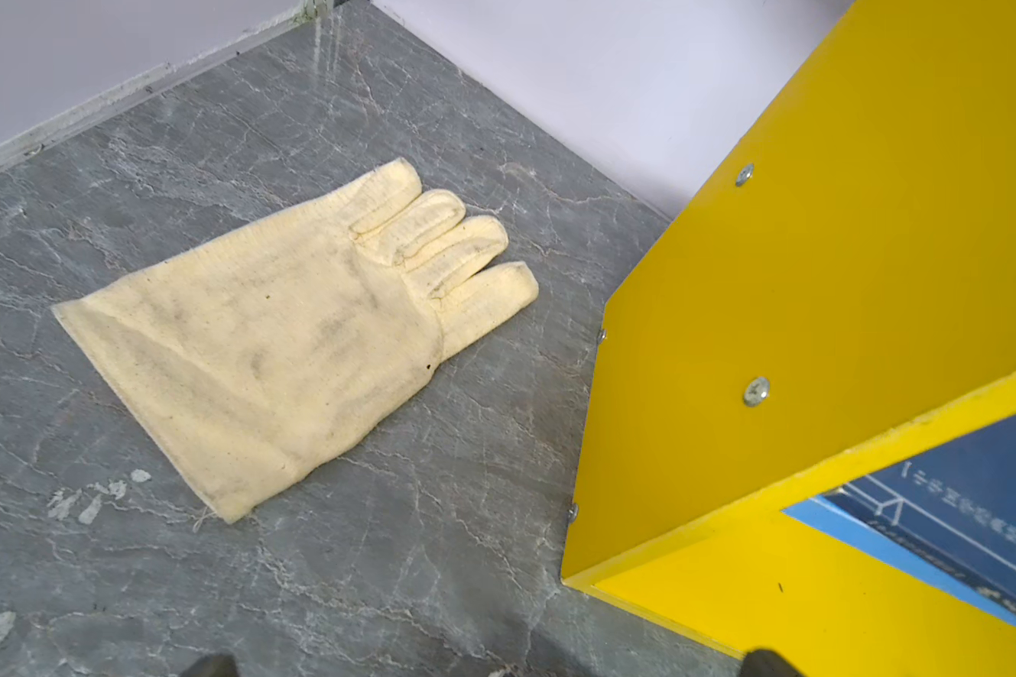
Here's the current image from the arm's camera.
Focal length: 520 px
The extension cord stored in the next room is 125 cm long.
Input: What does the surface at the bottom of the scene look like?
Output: Gray, marble-patterned surface
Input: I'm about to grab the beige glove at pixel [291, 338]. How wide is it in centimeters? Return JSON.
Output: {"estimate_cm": 13.8}
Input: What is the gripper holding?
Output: Nothing
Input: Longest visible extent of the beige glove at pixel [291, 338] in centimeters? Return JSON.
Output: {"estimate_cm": 23.0}
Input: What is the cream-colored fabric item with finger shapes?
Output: A work glove
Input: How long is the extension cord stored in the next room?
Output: 125 cm
